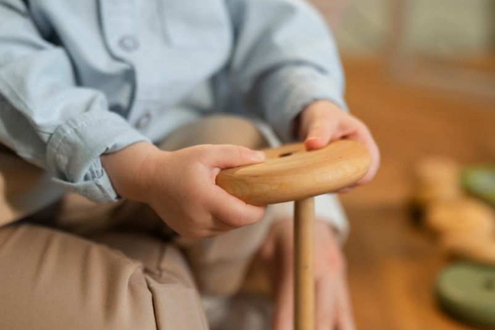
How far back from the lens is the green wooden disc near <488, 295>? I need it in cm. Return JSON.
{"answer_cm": 75}
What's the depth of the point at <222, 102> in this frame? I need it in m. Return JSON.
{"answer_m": 0.77}
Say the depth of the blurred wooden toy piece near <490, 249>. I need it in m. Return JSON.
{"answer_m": 0.80}
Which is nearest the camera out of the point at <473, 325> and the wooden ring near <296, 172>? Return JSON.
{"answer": "wooden ring near <296, 172>"}
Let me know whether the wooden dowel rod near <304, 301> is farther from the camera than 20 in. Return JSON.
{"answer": true}
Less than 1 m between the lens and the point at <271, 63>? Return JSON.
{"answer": true}
